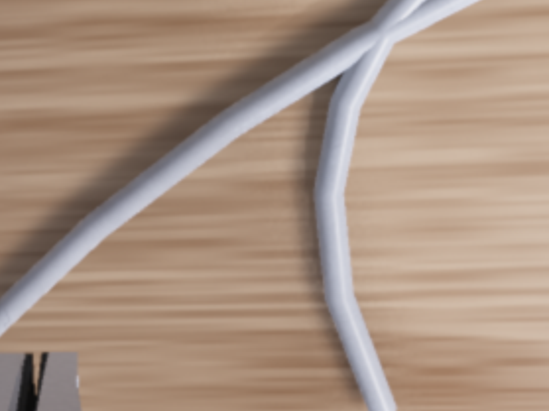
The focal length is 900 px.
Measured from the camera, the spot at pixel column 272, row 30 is 17.8 centimeters away.
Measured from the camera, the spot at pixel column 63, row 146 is 18.3 centimeters away.
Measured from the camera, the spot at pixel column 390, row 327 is 19.8 centimeters away.
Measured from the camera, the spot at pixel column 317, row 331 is 19.8 centimeters away.
